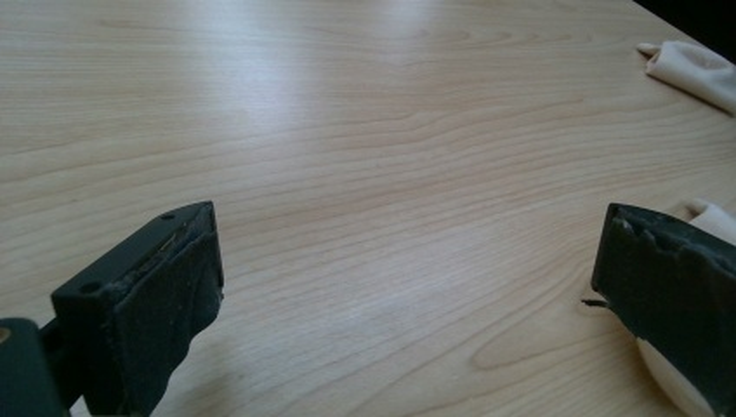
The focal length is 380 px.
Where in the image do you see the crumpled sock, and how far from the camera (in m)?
(693, 66), 0.346 m

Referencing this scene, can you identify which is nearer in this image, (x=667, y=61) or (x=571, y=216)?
(x=571, y=216)

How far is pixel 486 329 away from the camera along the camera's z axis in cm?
14.1

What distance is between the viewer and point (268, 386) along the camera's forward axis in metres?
0.111

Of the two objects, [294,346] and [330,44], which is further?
[330,44]

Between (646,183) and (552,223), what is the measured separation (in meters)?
0.097

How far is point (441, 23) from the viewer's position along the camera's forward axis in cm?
30.8

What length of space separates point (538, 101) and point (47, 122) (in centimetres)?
27.8

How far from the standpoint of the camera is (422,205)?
17.3 centimetres

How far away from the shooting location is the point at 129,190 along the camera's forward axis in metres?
0.140

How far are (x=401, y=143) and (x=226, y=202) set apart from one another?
0.309 feet

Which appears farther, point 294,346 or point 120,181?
point 120,181

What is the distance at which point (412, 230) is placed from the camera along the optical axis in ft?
0.532

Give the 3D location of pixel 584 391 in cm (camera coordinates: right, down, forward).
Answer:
(7.8, 6.6, 13.5)

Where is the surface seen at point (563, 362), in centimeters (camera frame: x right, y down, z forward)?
(7.3, 5.8, 14.1)

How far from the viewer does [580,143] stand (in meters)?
0.244

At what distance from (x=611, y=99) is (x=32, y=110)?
0.367 metres

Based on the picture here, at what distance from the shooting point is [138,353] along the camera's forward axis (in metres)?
0.061
